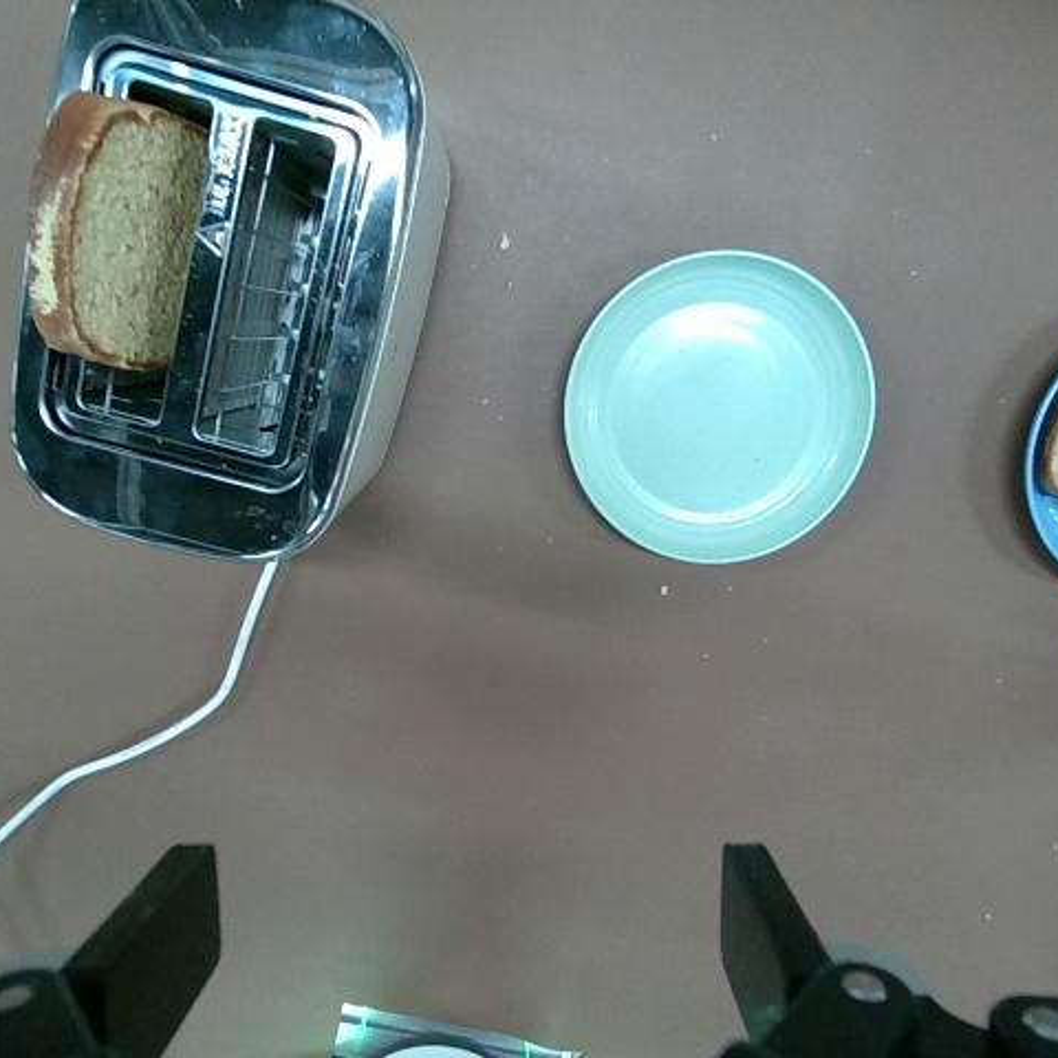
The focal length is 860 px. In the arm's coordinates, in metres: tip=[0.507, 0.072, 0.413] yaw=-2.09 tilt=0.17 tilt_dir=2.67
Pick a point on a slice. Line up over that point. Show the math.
Slice: pixel (120, 166)
Where the gripper would land: (506, 466)
Gap right in the picture: about -0.143 m
Gap up in the picture: about 0.160 m
Picture right, in the arm's axes = (cos(yaw), sin(yaw)) = (cos(-2.09), sin(-2.09)) = (-0.496, -0.868)
Picture up, in the arm's axes = (-sin(yaw), cos(yaw)) = (0.868, -0.496)
Move = gap right * picture right + gap up * picture up = -0.143 * (-0.496, -0.868) + 0.160 * (0.868, -0.496) = (0.210, 0.045) m
Goal = tip + move = (0.507, 0.072) + (0.210, 0.045) = (0.717, 0.117) m
Distance to move = sqrt(0.210^2 + 0.045^2) = 0.215 m
Already lined up (within 0.02 m)? 0.215 >= 0.02, so no
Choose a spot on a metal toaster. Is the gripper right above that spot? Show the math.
Metal toaster: pixel (228, 452)
Where the gripper would land: (506, 466)
Gap right in the picture: about -0.122 m
Gap up in the picture: about 0.043 m
Picture right, in the arm's axes = (cos(yaw), sin(yaw)) = (cos(-2.09), sin(-2.09)) = (-0.496, -0.868)
Picture up, in the arm's axes = (-sin(yaw), cos(yaw)) = (0.868, -0.496)
Move = gap right * picture right + gap up * picture up = -0.122 * (-0.496, -0.868) + 0.043 * (0.868, -0.496) = (0.098, 0.085) m
Goal = tip + move = (0.507, 0.072) + (0.098, 0.085) = (0.605, 0.157) m
Distance to move = sqrt(0.098^2 + 0.085^2) = 0.130 m
Lined up (within 0.02 m)? 0.130 >= 0.02, so no
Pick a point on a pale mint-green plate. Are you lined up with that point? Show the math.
Pale mint-green plate: pixel (719, 397)
Where the gripper would land: (506, 466)
Gap right in the picture: about 0.141 m
Gap up in the picture: about 0.044 m
Picture right, in the arm's axes = (cos(yaw), sin(yaw)) = (cos(-2.09), sin(-2.09)) = (-0.496, -0.868)
Picture up, in the arm's axes = (-sin(yaw), cos(yaw)) = (0.868, -0.496)
Move = gap right * picture right + gap up * picture up = 0.141 * (-0.496, -0.868) + 0.044 * (0.868, -0.496) = (-0.032, -0.144) m
Goal = tip + move = (0.507, 0.072) + (-0.032, -0.144) = (0.475, -0.072) m
Distance to move = sqrt((-0.032)^2 + (-0.144)^2) = 0.148 m
Lined up (within 0.02 m)? 0.148 >= 0.02, so no
